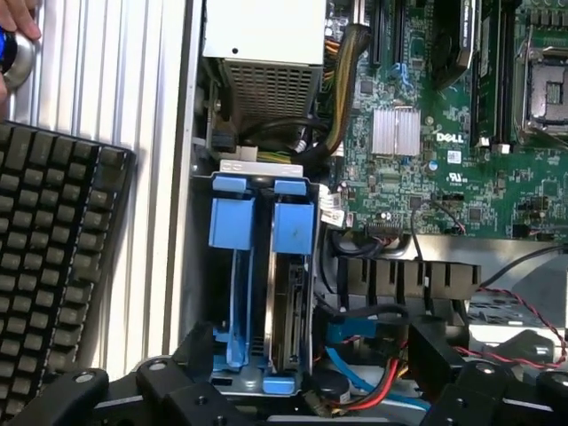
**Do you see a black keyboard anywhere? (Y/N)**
Y

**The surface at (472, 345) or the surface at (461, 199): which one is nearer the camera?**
the surface at (472, 345)

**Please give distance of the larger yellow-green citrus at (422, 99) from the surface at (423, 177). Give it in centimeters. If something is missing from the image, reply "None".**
None

